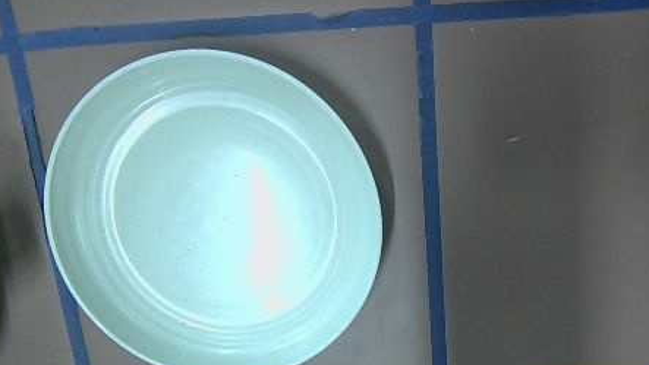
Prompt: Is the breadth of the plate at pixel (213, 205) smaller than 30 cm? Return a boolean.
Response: True

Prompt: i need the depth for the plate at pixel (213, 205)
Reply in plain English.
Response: The estimated depth of the plate at pixel (213, 205) from the camera is 421 mm.

